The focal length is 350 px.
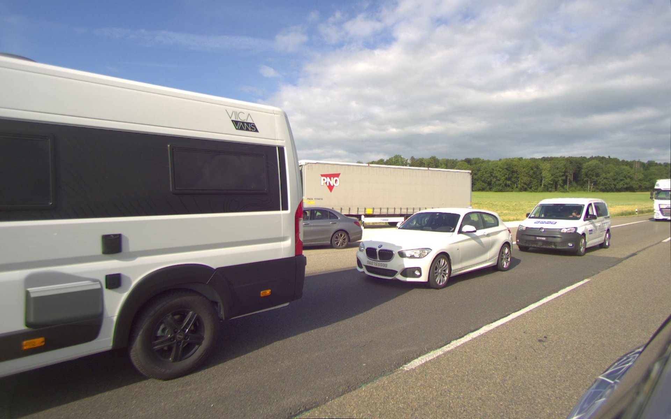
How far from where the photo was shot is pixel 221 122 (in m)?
3.31

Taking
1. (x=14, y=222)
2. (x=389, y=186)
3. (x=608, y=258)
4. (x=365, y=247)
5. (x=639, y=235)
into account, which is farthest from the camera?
(x=389, y=186)

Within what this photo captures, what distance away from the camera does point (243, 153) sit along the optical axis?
11.2 ft

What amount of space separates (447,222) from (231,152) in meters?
6.60

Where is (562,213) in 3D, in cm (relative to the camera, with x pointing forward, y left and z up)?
(1235, -823, -29)

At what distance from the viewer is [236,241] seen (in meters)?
3.31

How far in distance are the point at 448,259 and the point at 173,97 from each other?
17.1ft

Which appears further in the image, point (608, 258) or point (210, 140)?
point (608, 258)

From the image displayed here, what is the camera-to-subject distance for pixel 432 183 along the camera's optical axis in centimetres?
2457

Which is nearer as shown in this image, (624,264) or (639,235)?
(624,264)

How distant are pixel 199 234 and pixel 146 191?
0.55 metres

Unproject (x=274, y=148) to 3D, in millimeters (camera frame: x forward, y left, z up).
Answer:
(3648, 598, 578)

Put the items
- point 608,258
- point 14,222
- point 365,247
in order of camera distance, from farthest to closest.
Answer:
point 608,258 → point 365,247 → point 14,222

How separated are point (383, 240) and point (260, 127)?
3.75 metres

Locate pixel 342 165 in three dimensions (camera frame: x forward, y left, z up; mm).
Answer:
(21502, -708, 2398)

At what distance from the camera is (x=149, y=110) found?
2.92 meters

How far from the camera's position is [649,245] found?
500 inches

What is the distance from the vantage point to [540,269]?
8.03 metres

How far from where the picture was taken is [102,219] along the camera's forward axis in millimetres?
2604

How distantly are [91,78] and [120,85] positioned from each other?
194mm

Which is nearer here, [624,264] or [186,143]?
[186,143]

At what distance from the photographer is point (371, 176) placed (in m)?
22.4

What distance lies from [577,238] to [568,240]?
26 centimetres
